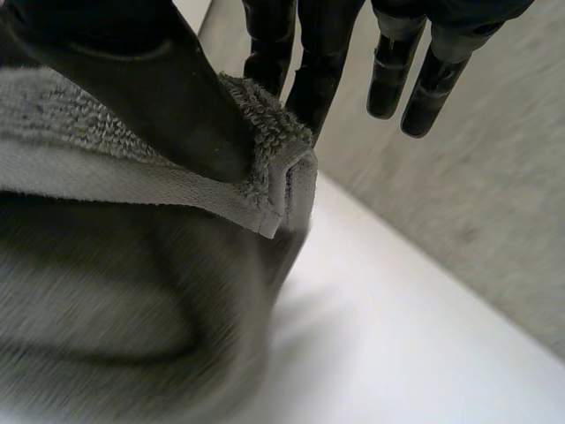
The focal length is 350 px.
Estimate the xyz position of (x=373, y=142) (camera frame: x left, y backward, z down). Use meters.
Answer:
(-0.177, -0.652, -0.125)

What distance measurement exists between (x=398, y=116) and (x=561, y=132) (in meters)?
0.24

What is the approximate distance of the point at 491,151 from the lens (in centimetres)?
54.5

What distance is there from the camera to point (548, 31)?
498 millimetres

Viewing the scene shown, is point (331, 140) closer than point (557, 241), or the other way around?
point (557, 241)

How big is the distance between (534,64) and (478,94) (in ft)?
0.26

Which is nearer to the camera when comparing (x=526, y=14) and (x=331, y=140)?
(x=526, y=14)

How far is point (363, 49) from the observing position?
0.66m

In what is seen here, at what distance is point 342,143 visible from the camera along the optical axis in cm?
68.8

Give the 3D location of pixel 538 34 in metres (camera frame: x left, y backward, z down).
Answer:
(-0.380, -0.504, -0.256)

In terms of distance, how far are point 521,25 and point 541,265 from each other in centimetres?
36.1

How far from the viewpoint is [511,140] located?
1.737 feet

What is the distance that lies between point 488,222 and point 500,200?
3.8 cm

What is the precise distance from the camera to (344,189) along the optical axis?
691mm

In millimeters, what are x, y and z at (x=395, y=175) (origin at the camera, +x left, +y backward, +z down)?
(-210, -633, -61)

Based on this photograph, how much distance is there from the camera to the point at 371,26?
64.3 cm

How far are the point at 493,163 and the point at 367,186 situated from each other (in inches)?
8.26

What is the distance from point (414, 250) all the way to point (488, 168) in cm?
17.5

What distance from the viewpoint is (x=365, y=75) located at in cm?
65.5

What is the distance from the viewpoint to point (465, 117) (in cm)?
56.3
